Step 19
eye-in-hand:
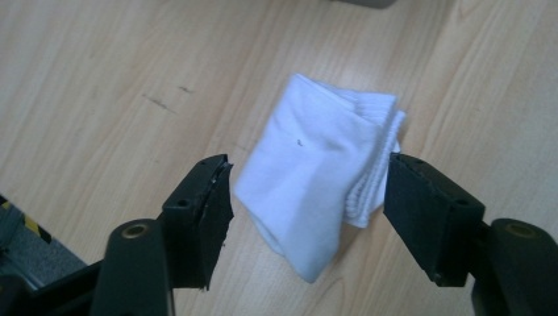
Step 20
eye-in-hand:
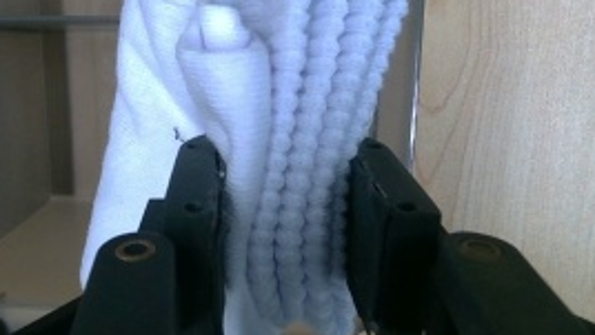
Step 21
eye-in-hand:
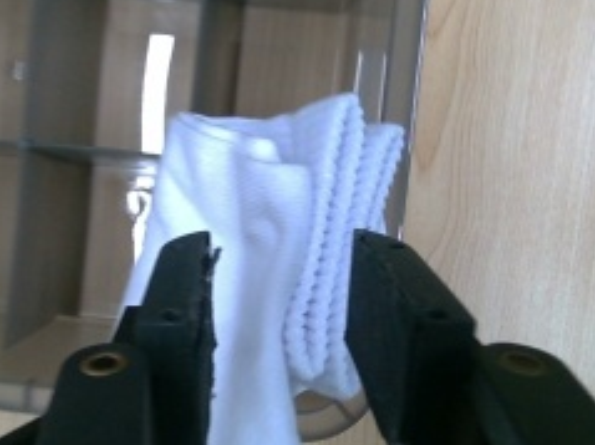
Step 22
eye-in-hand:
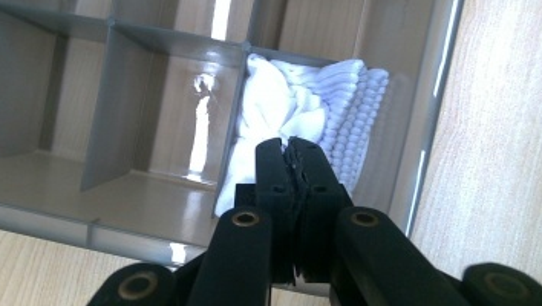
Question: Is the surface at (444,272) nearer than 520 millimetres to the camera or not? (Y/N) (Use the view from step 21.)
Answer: Y

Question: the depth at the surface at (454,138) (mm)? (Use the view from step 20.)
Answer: 193 millimetres

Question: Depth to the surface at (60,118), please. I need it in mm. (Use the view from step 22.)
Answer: 182 millimetres

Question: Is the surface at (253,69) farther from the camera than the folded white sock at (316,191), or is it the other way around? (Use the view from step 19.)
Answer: The surface at (253,69)

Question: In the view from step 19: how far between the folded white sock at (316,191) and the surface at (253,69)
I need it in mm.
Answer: 113 millimetres

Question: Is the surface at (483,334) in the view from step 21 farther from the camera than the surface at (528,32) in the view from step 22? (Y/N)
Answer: Y

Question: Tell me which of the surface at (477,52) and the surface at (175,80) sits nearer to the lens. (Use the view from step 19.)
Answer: The surface at (477,52)

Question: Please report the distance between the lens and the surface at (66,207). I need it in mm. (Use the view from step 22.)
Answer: 116 millimetres

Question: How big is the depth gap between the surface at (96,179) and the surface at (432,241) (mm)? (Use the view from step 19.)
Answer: 173 millimetres

